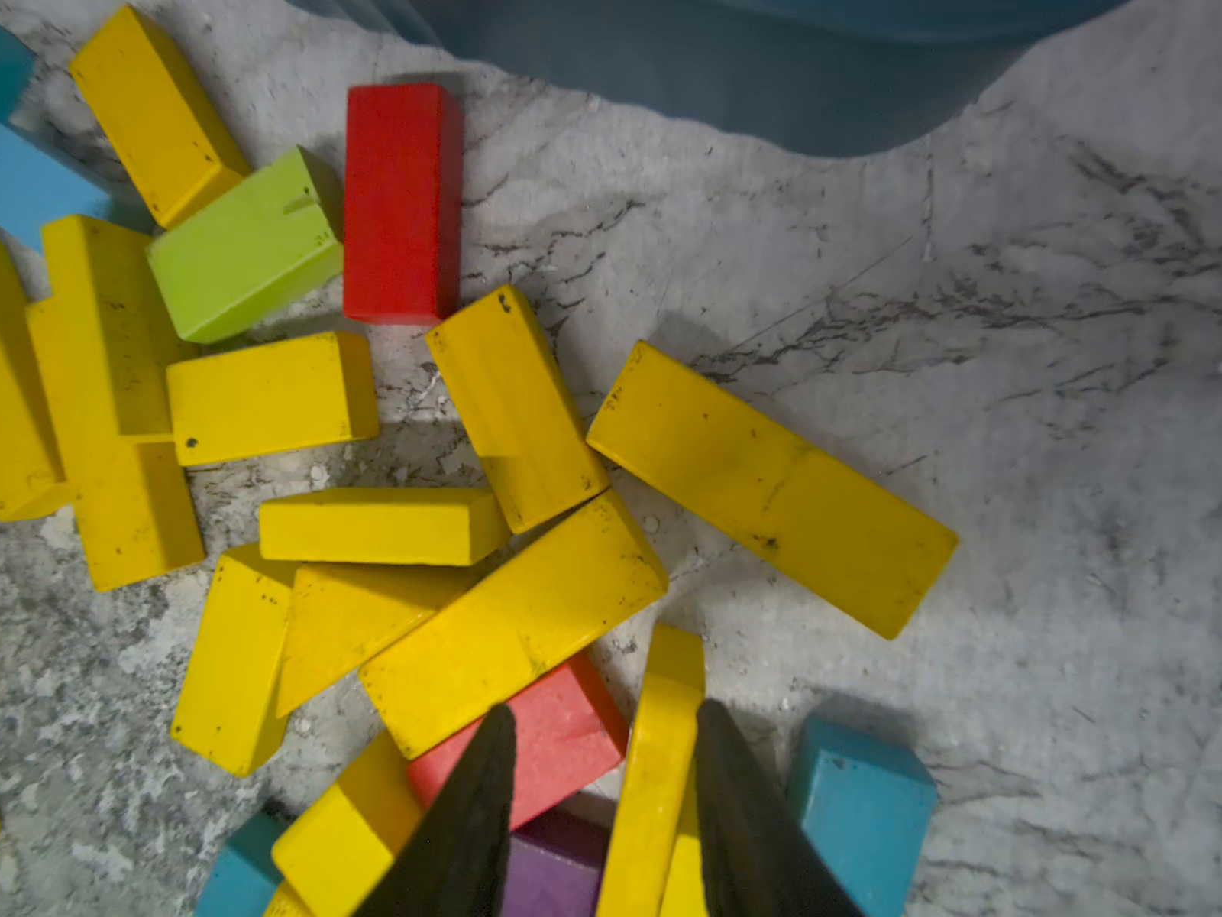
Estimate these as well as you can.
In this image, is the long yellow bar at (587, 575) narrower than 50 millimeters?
Yes
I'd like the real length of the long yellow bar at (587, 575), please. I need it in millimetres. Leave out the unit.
91
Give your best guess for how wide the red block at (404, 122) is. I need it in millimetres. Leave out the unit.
32
